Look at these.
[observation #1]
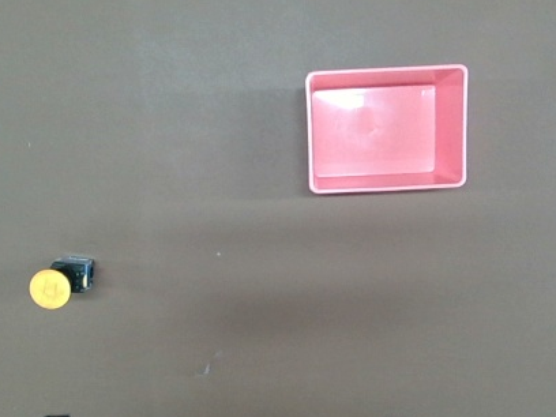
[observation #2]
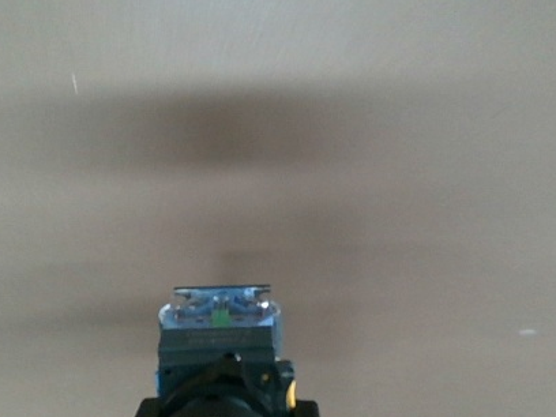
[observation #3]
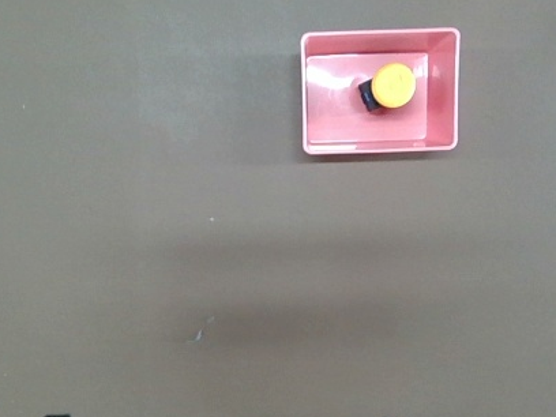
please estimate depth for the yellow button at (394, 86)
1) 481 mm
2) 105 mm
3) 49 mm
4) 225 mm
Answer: 1)
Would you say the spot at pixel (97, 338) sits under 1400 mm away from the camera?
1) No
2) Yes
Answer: 2)
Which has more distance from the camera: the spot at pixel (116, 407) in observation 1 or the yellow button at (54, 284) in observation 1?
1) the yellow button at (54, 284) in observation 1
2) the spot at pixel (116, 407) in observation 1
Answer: 2)
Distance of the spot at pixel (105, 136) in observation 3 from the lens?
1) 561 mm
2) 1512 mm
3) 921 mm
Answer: 1)
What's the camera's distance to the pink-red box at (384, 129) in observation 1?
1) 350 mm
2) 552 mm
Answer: 2)
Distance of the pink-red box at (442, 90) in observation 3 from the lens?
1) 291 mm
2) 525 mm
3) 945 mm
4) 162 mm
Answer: 2)
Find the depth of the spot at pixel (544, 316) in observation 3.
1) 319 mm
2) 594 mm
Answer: 2)
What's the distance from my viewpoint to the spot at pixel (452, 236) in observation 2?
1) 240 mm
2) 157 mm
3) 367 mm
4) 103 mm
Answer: 1)
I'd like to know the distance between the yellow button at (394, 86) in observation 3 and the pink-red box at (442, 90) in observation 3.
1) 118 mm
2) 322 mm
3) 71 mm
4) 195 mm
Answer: 3)
